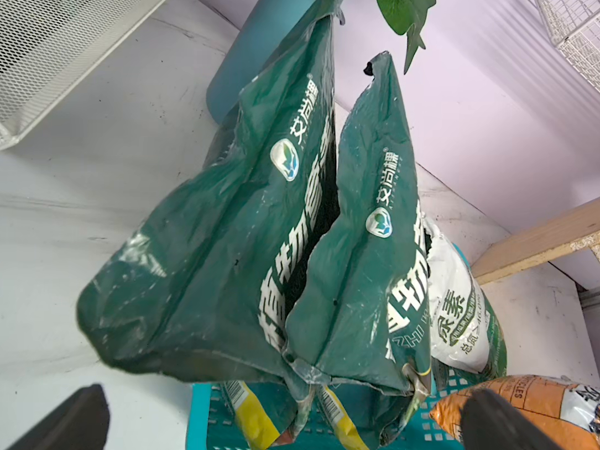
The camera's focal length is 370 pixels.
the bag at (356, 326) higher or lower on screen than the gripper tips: higher
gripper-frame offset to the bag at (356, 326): 0.036 m right / 0.064 m down / 0.092 m forward
